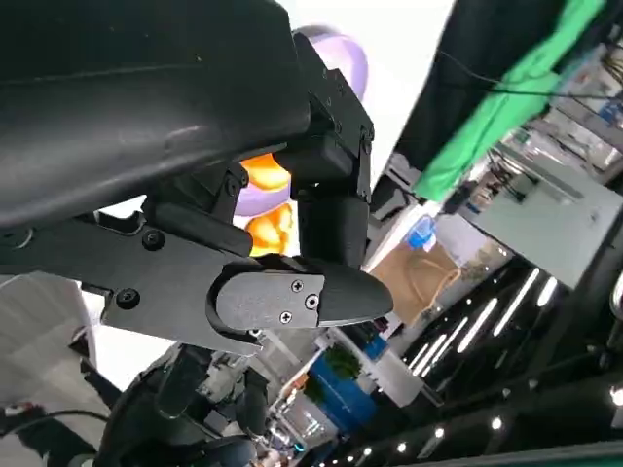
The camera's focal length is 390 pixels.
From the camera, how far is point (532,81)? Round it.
0.8 metres
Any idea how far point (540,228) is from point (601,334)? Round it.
3.0 metres
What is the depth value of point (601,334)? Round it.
3.4 metres
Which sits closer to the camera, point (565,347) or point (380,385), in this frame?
point (565,347)
